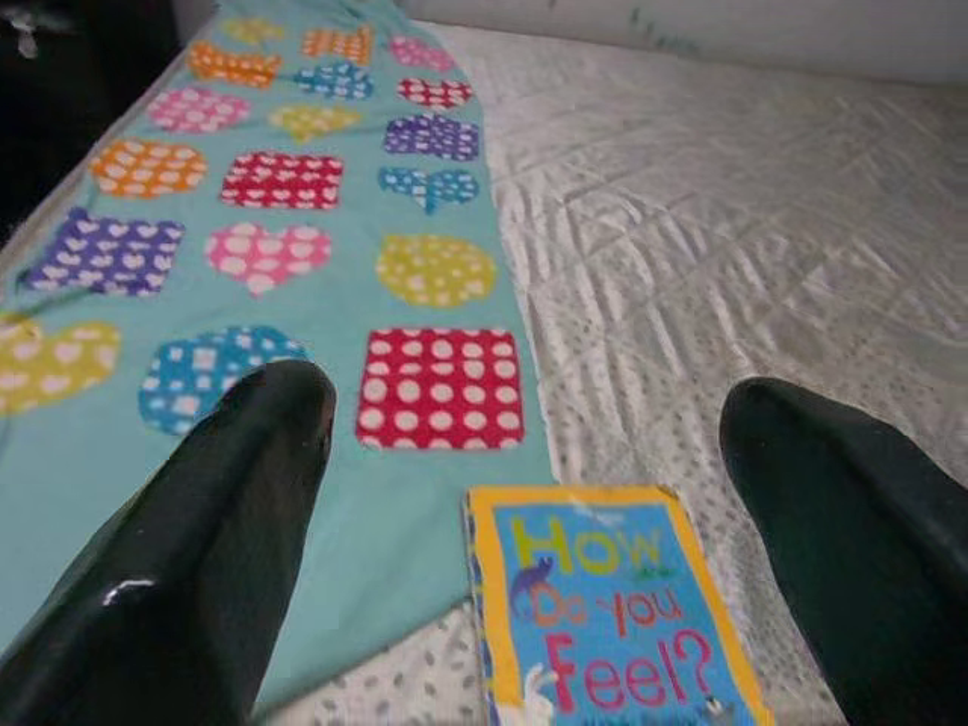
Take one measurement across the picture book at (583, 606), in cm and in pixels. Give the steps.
Actual size ≈ 16.6 cm
Endpoints: (478, 608), (724, 605)
Apparent size = sqrt((724 - 478)^2 + (608 - 605)^2) = 246 px
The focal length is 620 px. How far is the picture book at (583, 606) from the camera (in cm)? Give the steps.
Distance from the camera = focal length * actual size / apparent size = 620 * 16.6 / 246 = 41.8 cm
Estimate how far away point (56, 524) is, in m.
0.398
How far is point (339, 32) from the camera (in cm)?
109.9
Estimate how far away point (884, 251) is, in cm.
81.9
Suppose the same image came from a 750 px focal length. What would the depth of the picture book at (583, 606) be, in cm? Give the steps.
Distance from the camera = focal length * actual size / apparent size = 750 * 16.6 / 246 = 50.6 cm
